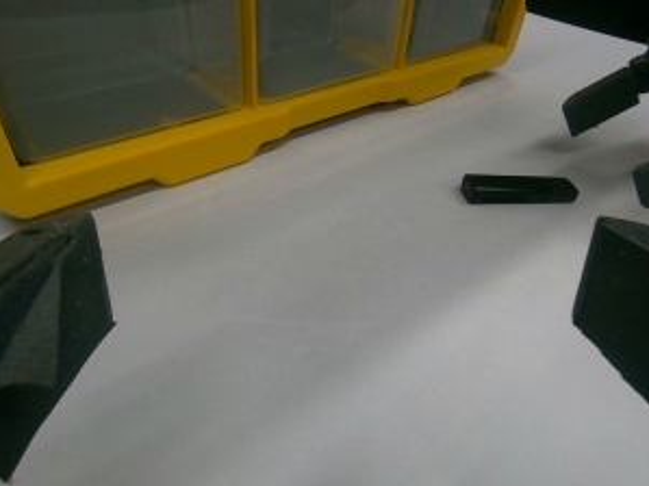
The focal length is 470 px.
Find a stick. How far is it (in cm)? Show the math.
Pixel: (519, 189)
Edges: (461, 188), (576, 188)
Size in the image = 576 - 461 = 115 px
True size ≈ 6.4 cm
Depth = focal length · true size / size in the image = 470 · 6.4 / 115 = 26.2 cm
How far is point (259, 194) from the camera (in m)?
0.245
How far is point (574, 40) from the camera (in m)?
0.511
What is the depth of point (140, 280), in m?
0.192
